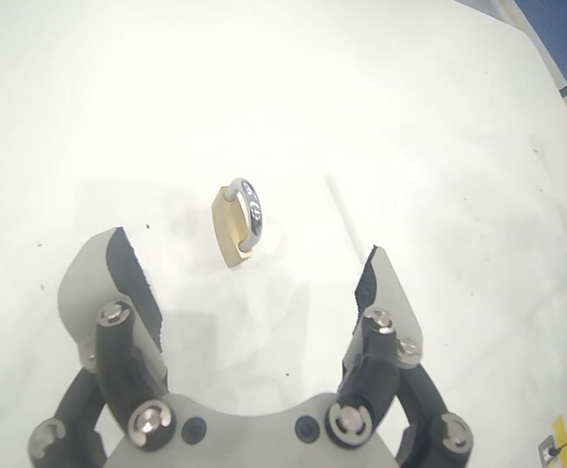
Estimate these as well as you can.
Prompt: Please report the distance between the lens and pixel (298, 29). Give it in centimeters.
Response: 27.8 centimetres

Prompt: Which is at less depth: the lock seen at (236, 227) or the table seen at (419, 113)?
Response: The lock

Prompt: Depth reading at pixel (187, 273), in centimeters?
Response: 17.0 centimetres

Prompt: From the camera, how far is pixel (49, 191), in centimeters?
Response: 15.1 centimetres

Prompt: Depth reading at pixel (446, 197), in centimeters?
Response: 29.0 centimetres

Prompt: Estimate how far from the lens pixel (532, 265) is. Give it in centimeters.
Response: 32.3 centimetres

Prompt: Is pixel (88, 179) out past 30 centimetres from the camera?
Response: No

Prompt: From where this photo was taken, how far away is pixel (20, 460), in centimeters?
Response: 11.1 centimetres

